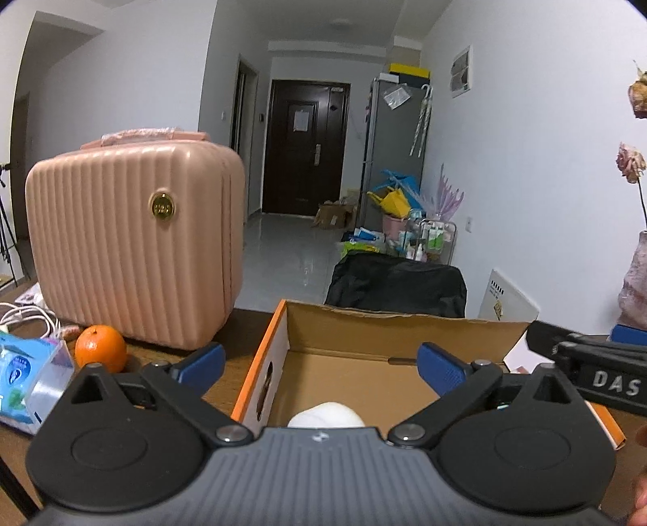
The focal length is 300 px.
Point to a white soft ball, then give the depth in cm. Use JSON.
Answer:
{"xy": [326, 415], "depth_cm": 20.2}

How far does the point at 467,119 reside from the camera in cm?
161.0

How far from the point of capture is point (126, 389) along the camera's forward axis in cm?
7.9

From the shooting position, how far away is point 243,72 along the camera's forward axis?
2979 millimetres

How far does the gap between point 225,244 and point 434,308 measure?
2.970 feet

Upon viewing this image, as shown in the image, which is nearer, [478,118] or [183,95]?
[478,118]

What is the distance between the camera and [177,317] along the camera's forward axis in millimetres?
297

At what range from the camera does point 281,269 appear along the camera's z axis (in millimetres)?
2683

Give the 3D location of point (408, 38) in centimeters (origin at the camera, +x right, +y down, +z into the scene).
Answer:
(100.0, -269.2, 263.9)

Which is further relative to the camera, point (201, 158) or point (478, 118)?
point (478, 118)

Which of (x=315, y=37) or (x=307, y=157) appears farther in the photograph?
(x=307, y=157)

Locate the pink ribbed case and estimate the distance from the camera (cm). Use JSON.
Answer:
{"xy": [134, 251], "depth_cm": 27.1}

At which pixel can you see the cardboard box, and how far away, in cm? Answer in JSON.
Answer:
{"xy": [404, 336], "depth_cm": 34.6}

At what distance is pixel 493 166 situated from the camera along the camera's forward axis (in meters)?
1.321

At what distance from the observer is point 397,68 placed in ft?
7.969

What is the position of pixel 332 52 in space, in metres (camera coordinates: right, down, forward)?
(0.146, -3.102, 3.485)

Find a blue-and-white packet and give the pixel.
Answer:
(24, 376)

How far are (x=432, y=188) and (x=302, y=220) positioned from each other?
2394mm

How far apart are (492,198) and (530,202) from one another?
352 millimetres

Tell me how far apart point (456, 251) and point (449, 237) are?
0.333ft

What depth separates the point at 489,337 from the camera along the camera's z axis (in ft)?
1.115
